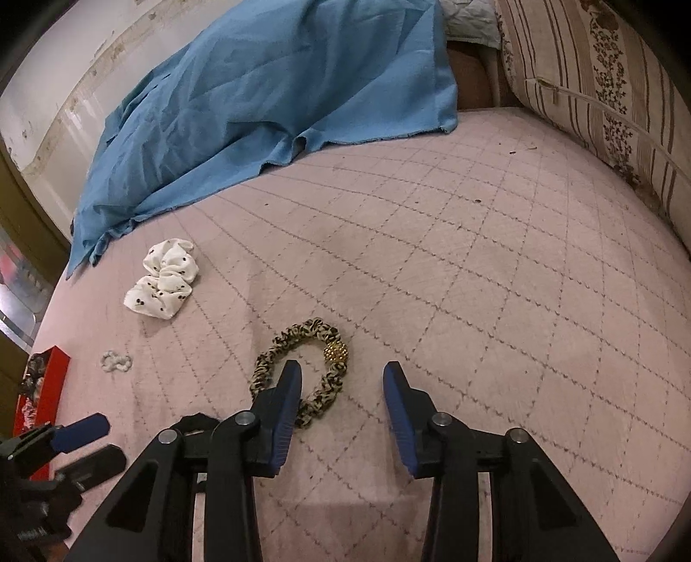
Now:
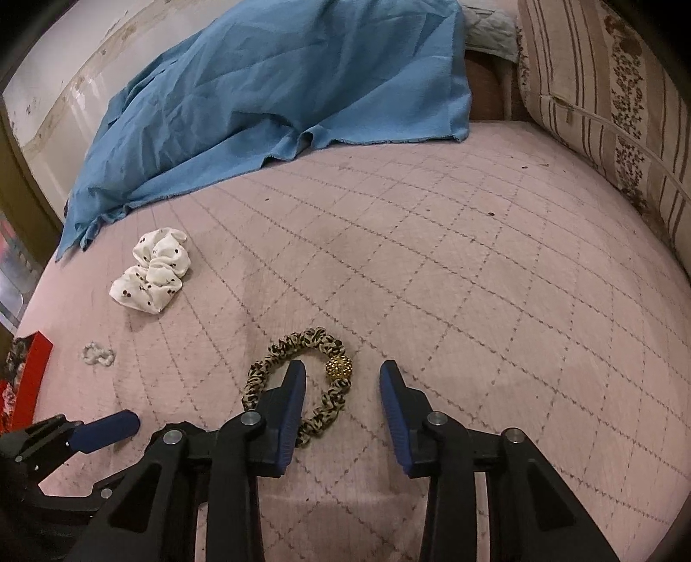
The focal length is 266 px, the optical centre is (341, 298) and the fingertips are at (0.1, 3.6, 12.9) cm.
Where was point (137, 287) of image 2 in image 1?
[150, 295]
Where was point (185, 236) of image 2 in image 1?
[192, 244]
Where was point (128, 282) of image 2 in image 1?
[140, 291]
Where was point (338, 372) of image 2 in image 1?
[335, 357]
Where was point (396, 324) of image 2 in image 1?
[388, 310]
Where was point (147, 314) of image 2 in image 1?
[161, 319]
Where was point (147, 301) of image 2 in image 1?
[160, 307]
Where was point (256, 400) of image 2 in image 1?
[261, 387]
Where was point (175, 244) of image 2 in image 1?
[183, 253]
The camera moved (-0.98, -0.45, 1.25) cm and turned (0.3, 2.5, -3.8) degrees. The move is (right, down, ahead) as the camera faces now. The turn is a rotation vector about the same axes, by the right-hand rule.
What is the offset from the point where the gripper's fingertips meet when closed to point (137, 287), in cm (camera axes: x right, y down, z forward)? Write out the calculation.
Same point in image 1: (150, 295)
Lens distortion: too large to triangulate
Estimated depth ≈ 17.4 cm
Right of the camera ≈ -17.0 cm
Down from the camera ≈ -0.9 cm
From the fingertips = (right, down, depth) − fingertips = (-17.0, -0.9, 17.4) − (0.1, 3.6, 12.9) = (-17.1, -4.5, 4.5) cm
Between the fingers? no
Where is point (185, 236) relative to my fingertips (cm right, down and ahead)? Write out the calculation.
Same point in image 1: (192, 244)
Lens distortion: too large to triangulate
Estimated depth ≈ 21.8 cm
Right of the camera ≈ -15.0 cm
Down from the camera ≈ -6.0 cm
From the fingertips = (right, down, depth) − fingertips = (-15.0, -6.0, 21.8) − (0.1, 3.6, 12.9) = (-15.1, -9.6, 8.9) cm
Between the fingers? no
